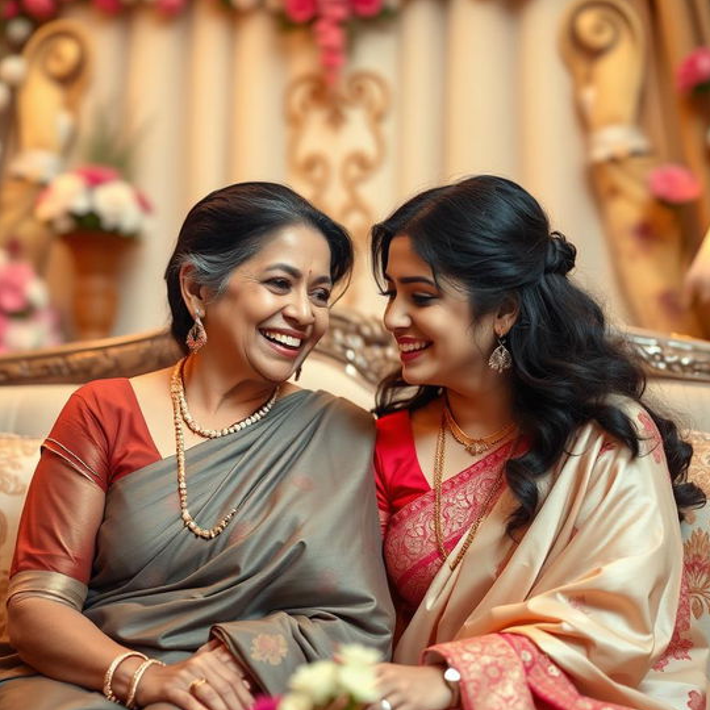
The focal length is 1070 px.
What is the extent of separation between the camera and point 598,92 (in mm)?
3618

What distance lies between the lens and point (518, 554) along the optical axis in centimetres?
195

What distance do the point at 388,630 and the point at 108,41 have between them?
2.98 metres

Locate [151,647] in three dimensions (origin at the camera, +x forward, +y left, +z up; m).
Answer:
(1.88, 0.36, -0.52)

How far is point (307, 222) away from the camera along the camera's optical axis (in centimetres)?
217

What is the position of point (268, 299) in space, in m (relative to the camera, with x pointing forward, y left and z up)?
(2.10, 0.17, 0.11)

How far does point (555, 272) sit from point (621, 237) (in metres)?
1.42

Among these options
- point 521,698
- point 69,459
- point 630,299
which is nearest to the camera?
point 521,698

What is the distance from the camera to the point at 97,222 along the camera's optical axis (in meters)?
3.80

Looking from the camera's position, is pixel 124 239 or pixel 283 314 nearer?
pixel 283 314

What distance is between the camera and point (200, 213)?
86.6 inches

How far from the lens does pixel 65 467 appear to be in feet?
6.64

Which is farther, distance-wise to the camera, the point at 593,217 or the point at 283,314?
the point at 593,217

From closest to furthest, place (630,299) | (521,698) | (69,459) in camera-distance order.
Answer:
(521,698) → (69,459) → (630,299)

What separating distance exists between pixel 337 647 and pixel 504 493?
1.51 ft

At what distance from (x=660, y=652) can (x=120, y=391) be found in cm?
113

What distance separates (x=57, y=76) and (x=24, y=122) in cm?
23

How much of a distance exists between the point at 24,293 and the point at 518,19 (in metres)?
2.01

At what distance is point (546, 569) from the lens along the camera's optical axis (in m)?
1.95

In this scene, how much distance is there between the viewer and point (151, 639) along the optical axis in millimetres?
1869

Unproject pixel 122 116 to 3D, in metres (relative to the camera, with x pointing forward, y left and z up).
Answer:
(4.14, 0.89, 0.92)

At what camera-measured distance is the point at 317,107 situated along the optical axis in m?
3.96

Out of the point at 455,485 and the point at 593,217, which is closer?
the point at 455,485
